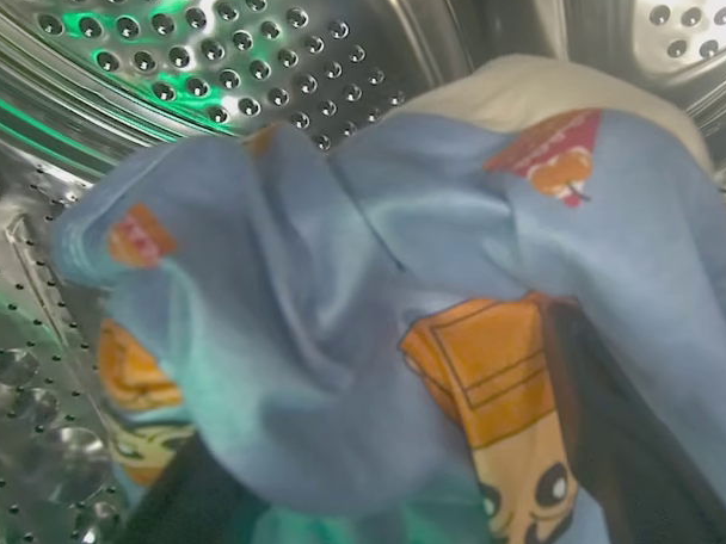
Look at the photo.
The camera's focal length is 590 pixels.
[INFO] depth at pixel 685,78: 0.277 m
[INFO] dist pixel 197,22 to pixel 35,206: 0.107 m
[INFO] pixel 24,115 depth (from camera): 0.280 m
